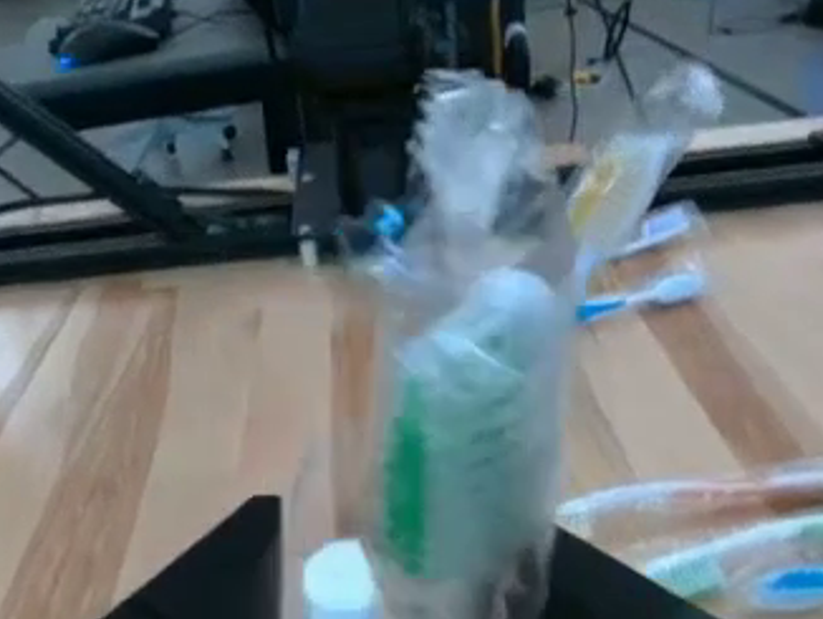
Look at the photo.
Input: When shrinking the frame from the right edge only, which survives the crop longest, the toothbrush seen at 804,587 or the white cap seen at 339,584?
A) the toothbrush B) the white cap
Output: B
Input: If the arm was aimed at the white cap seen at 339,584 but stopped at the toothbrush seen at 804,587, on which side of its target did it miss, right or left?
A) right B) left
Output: A
